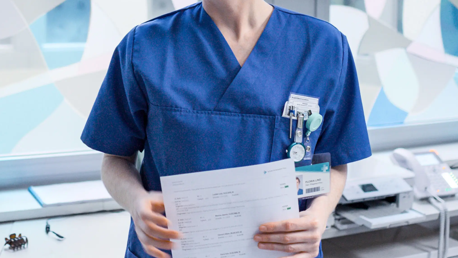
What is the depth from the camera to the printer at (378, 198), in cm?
185.4
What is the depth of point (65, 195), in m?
1.932
